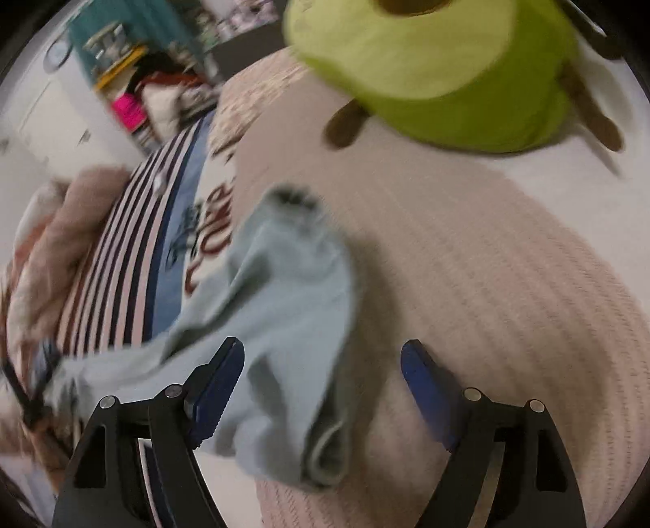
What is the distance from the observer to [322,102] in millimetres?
245

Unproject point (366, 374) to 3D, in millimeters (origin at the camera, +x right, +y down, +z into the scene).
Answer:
(24, 51, 120)

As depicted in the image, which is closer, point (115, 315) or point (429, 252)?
point (429, 252)

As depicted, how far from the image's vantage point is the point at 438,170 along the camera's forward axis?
165 mm

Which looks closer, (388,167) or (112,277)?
(388,167)

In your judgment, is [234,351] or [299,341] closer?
[234,351]

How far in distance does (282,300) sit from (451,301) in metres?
0.107

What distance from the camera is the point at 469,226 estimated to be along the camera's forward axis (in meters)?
0.133

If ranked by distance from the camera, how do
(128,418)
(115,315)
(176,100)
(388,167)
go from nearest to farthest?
1. (128,418)
2. (388,167)
3. (115,315)
4. (176,100)

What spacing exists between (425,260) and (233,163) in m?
0.445

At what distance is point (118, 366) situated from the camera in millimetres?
275

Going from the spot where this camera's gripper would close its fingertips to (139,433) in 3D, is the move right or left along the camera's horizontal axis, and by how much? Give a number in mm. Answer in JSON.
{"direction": "left", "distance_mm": 61}

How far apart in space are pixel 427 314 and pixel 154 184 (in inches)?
28.35

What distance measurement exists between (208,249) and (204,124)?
684mm

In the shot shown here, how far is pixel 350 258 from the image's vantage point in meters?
0.149

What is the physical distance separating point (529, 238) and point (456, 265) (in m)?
0.052

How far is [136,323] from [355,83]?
0.450 meters

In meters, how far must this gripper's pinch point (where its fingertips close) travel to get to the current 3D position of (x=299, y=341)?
0.023

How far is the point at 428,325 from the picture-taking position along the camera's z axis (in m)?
0.117

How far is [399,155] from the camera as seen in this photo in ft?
0.617

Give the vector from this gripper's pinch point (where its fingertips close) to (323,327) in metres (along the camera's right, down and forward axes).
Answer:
(0.001, -0.007, 0.013)

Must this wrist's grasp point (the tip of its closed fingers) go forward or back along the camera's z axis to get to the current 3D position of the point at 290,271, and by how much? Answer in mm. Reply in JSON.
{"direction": "forward", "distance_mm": 43}

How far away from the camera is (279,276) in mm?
177

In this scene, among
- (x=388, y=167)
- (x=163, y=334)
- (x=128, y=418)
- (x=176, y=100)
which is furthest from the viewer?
(x=176, y=100)

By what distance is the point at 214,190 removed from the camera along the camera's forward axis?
0.418m

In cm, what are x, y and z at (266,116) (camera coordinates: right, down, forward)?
(-7.9, -23.6, 31.0)

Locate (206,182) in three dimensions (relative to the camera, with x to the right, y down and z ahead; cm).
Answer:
(-23.0, -19.2, 45.0)
